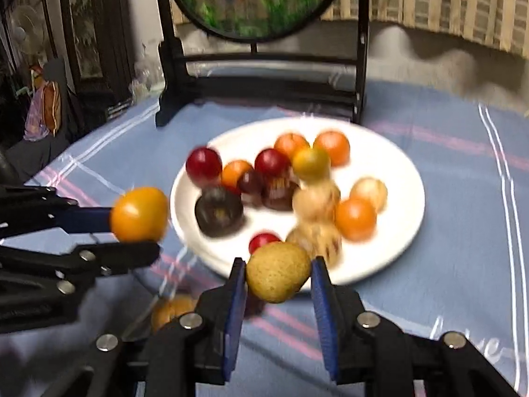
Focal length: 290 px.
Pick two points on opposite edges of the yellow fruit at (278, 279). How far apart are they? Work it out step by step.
Physical span ≈ 2.6 cm
Opposite edges: (278, 241), (278, 303)
Span in the image = 303 − 241 = 62 px
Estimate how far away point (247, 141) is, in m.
0.371
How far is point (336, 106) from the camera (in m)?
0.432
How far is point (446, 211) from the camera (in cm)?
27.3
